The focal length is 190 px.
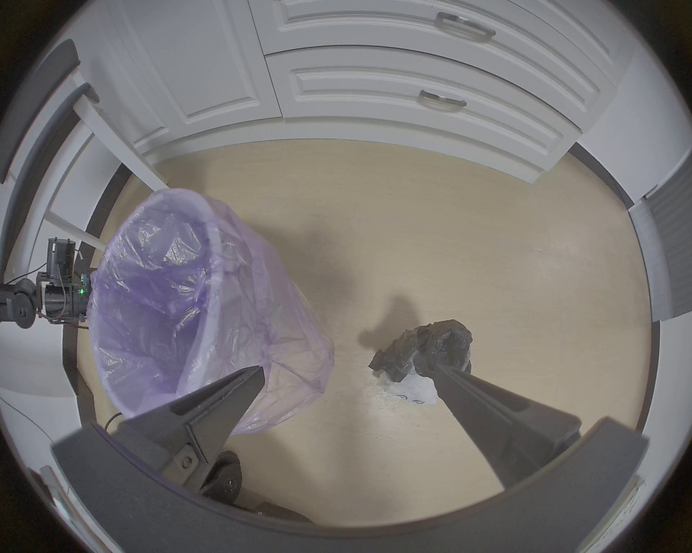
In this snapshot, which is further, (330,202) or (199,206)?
(330,202)

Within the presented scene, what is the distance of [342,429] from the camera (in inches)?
10.95

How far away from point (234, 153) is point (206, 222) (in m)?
0.578

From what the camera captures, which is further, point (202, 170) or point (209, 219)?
point (202, 170)

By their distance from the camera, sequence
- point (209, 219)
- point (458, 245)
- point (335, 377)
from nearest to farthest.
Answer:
point (209, 219) → point (335, 377) → point (458, 245)

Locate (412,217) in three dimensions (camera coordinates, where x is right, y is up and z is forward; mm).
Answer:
(145, 130, 387)

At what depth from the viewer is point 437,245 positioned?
36.7 cm

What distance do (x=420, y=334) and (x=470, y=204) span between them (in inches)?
14.72

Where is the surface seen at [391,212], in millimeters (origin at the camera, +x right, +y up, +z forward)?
(99, 140, 392)

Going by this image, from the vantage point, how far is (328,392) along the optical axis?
11.75 inches

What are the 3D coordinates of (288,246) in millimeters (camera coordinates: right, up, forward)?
(-122, 65, 381)

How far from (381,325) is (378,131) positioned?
1.610ft

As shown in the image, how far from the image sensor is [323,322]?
1.101 feet

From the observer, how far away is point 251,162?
0.463 m

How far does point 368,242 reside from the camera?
0.374 m

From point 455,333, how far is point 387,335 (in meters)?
0.169

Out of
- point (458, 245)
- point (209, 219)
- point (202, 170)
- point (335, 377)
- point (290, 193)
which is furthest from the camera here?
point (202, 170)

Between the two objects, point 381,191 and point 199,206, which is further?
point 381,191

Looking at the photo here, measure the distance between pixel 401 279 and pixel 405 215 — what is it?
0.147m

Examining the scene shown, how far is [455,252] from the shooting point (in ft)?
1.186

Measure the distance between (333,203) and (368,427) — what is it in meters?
0.458

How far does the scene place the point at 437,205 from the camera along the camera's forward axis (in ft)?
1.296

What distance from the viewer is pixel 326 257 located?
369 millimetres
